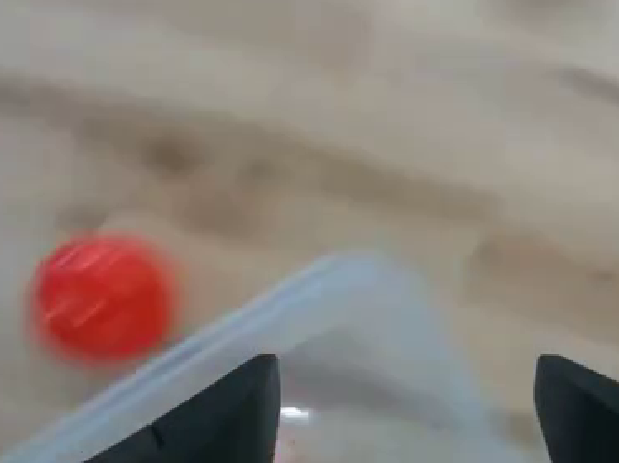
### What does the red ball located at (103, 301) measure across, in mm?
Maybe 62mm.

